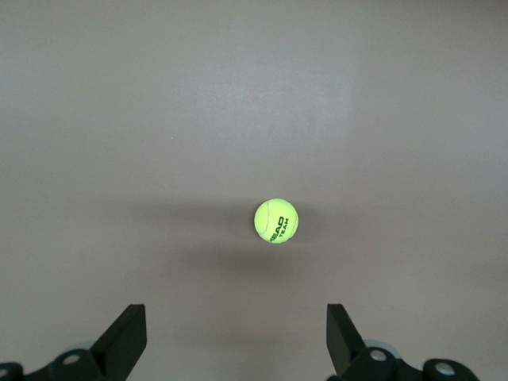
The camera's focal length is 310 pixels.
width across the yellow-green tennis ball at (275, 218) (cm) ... 7
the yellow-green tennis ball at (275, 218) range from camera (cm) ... 47
